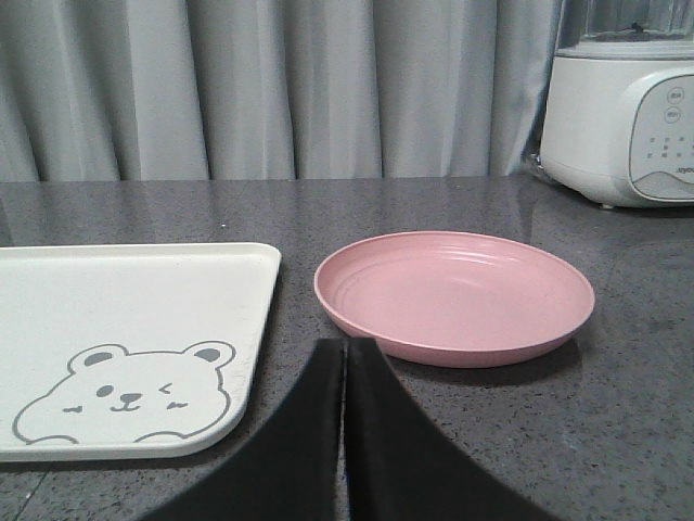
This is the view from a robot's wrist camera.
### Would you need to slide right to line up with the round pink plate?
yes

### Please estimate how far the round pink plate lies ahead of the gripper tips along its pointing axis. [cm] Just the number.
27.2

### Q: lateral offset of the cream-white tray from the end effector's fingertips. [cm] Just the number. Use signs: + is right.
-14.4

### The cream-white tray — how far ahead of the fingertips along the approach axis? [cm] Just the number.
22.1

